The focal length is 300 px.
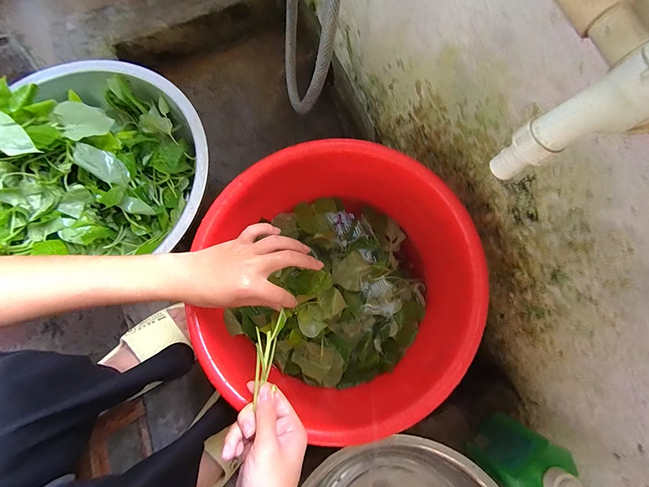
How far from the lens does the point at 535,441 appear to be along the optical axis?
16.20 inches

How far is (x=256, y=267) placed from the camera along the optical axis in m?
0.29

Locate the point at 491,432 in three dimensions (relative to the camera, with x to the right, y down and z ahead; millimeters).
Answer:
(271, 307, 483)

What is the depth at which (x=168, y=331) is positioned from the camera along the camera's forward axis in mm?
503

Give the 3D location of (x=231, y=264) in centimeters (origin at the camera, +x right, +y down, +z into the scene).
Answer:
(-9.0, 2.0, 28.9)

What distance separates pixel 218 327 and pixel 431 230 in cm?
31.8

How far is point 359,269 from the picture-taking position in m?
0.48

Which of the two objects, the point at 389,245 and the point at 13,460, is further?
the point at 389,245

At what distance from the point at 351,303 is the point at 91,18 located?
0.90 meters

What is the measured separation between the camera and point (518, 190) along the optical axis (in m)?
0.34

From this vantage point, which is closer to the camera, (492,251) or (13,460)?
(13,460)

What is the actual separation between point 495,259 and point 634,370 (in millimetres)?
182

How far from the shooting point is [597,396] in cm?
35.2

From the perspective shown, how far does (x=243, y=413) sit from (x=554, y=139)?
0.31 m

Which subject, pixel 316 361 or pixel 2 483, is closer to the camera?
pixel 2 483

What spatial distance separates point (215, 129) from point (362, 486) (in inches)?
32.70

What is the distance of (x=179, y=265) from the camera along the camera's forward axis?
28.5cm

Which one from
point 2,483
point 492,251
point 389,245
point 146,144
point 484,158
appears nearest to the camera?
point 2,483

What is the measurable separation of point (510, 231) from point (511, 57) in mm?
196

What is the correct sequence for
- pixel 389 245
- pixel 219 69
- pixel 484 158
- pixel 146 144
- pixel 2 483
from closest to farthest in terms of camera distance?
pixel 2 483
pixel 484 158
pixel 389 245
pixel 146 144
pixel 219 69

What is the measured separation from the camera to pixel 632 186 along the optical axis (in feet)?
0.76

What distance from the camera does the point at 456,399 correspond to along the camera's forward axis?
548mm

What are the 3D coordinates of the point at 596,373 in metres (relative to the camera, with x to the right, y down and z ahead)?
(0.306, 0.146, 0.335)
